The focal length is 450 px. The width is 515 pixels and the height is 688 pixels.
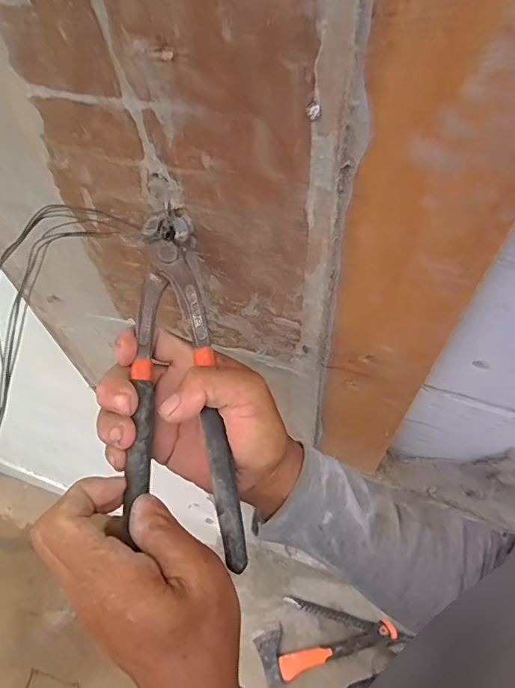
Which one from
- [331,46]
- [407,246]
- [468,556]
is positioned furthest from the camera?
[468,556]

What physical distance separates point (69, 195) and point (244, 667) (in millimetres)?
1218

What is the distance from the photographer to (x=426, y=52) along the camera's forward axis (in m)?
0.184

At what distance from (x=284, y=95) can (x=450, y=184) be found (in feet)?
0.300

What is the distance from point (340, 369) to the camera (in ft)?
1.312

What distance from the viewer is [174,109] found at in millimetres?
236

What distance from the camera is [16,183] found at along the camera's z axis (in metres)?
0.337

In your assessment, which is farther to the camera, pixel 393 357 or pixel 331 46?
pixel 393 357

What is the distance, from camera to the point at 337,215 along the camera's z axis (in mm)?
263

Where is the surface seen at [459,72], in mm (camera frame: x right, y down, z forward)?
(82, -110, 185)

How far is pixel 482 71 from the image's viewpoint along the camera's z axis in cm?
18.2

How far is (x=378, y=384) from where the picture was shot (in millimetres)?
395

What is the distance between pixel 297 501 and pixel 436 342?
5.83 inches

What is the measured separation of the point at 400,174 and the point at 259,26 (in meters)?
0.095

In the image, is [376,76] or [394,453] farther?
[394,453]

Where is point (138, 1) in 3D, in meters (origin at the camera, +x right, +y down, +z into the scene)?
(-0.052, -0.149, 0.198)

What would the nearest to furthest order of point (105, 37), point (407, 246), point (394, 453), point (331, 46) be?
point (331, 46) < point (105, 37) < point (407, 246) < point (394, 453)

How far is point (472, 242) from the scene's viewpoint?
0.803ft

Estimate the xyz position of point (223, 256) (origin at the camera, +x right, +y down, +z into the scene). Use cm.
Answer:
(-2.4, -6.1, 31.9)

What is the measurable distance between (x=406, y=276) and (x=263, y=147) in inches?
4.65

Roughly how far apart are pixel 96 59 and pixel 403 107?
0.153 meters

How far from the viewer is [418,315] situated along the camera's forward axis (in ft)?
1.014

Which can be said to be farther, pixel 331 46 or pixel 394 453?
pixel 394 453
